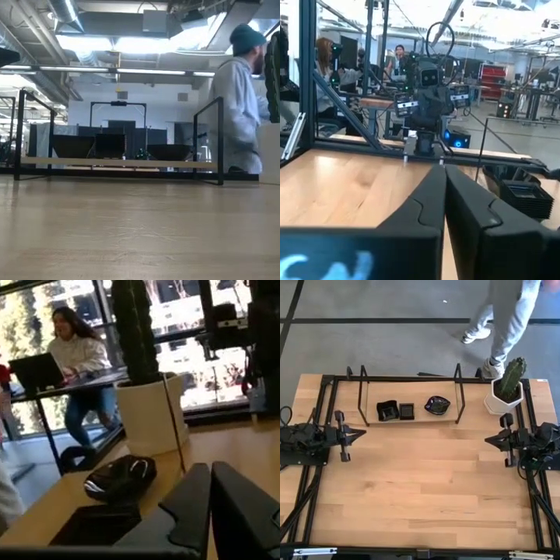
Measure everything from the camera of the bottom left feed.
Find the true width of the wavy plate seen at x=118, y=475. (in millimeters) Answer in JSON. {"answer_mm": 90}
